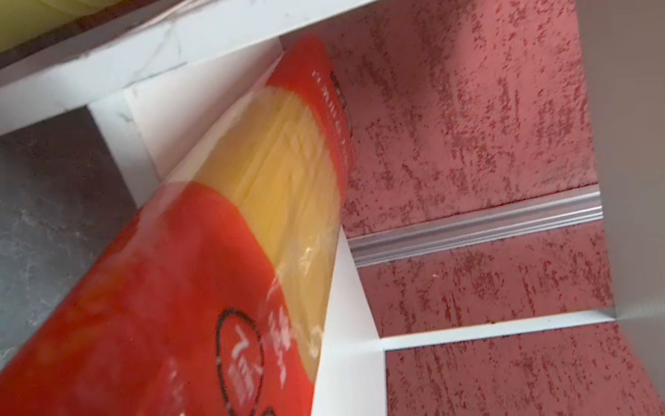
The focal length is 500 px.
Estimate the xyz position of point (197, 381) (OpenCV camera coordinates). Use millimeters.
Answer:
(-24, 28, 88)

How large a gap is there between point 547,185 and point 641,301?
0.412 meters

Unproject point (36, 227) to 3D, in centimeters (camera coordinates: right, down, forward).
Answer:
(-18.4, 1.2, 28.9)

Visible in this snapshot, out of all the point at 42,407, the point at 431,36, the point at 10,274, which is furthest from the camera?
the point at 431,36

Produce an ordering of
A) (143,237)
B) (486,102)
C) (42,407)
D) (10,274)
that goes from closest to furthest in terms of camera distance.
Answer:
1. (42,407)
2. (143,237)
3. (10,274)
4. (486,102)

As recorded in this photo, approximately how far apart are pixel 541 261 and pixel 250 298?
2.276 feet

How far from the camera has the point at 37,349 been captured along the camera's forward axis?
2.91 inches

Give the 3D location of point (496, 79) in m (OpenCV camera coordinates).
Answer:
(0.152, -0.118, 0.515)

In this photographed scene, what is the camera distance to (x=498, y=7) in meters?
0.437

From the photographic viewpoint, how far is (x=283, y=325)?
0.419 ft

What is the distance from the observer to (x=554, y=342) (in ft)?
2.289

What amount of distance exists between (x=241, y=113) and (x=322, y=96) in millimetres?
69

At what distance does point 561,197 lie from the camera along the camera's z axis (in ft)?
2.427

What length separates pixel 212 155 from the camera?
132mm

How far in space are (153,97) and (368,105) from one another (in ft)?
1.314

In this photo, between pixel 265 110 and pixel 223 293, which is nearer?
pixel 223 293

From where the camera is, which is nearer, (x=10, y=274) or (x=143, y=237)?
(x=143, y=237)

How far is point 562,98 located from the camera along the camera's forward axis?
1.831 ft

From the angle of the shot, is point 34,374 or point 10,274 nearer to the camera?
point 34,374

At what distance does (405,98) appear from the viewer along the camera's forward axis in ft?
1.721

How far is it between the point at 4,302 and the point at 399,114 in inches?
15.89

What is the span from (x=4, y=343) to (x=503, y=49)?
448 mm

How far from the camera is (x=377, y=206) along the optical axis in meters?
0.714
